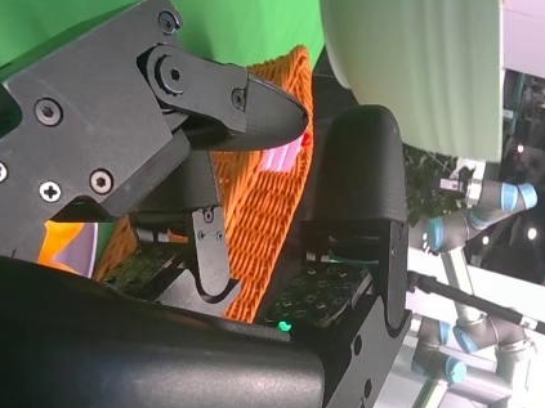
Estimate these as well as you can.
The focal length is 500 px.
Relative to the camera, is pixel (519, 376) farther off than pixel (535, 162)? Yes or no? no
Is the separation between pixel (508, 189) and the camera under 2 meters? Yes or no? yes
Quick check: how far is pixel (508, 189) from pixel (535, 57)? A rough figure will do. 1.7 meters
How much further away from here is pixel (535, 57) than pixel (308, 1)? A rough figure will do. 1.9 meters
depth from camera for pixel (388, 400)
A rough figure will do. 2.0 meters
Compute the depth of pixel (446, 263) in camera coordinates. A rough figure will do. 1.8 meters
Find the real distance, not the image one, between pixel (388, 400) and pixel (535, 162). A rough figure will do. 5.1 meters
